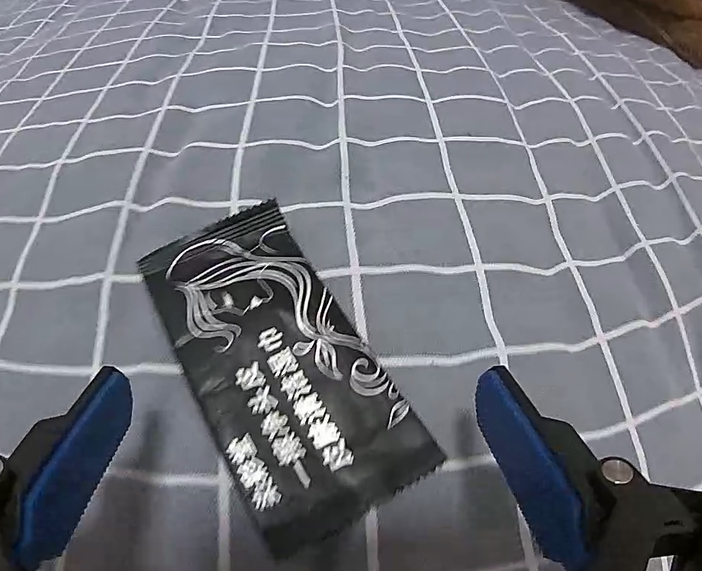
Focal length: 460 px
Depth estimate for the point at column 337, row 18, please. Answer: Along the camera's viewing axis, the point at column 337, row 18 is 31.1 cm out.
Work out how far the point at column 420, row 559 is from the point at column 103, row 560. Answer: From the point at column 420, row 559 to the point at column 103, row 560 it is 9.0 cm.
I need to know: is the point at column 101, row 418 over 4.5 cm from the camera? True or false? Answer: true
